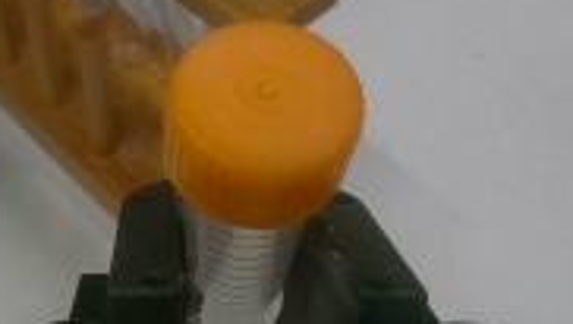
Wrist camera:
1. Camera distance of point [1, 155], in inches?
9.7 inches
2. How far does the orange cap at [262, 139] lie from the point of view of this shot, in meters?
0.056 meters
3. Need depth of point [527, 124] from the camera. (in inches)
11.9 inches
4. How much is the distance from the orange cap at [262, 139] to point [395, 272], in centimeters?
3.2 centimeters
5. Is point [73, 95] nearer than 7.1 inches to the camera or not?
no
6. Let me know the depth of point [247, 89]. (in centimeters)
5.9 centimeters
